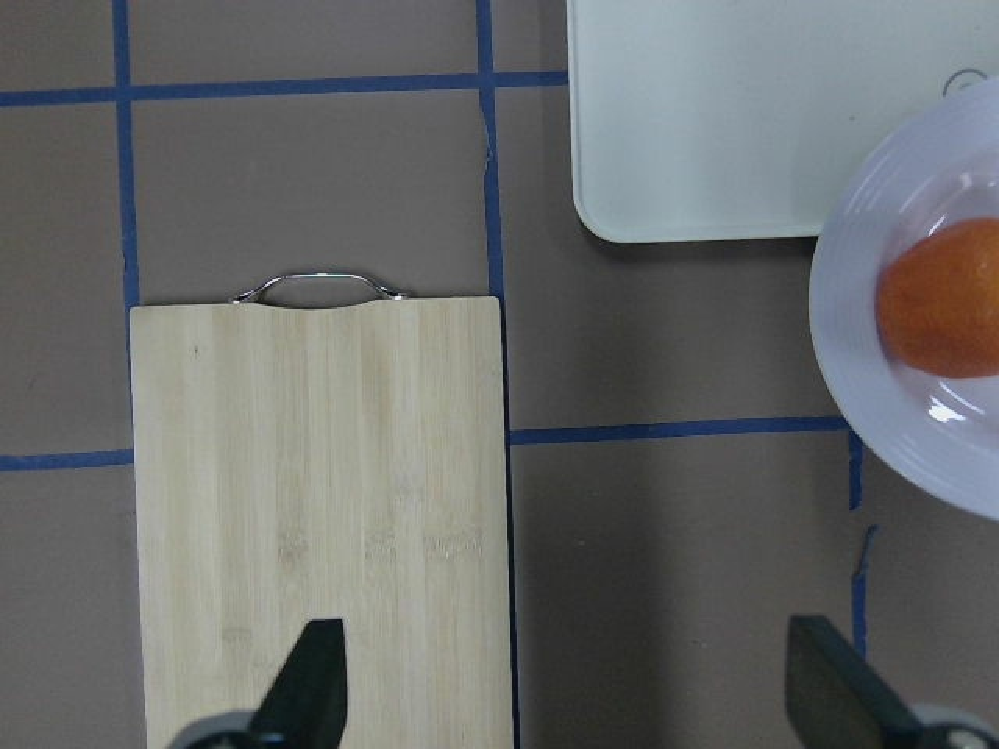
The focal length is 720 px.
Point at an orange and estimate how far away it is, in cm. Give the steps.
Position in the image: (938, 292)
Edges: (937, 233), (937, 373)
Size in the image = 373 - 233 = 140 px
Real size ≈ 6.9 cm
Distance = focal length · real size / size in the image = 720 · 6.9 / 140 = 35.5 cm
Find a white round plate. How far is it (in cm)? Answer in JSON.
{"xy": [931, 178], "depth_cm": 37.5}
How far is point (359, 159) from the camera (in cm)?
47.9
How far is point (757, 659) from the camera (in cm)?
49.2
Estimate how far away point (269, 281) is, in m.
0.48
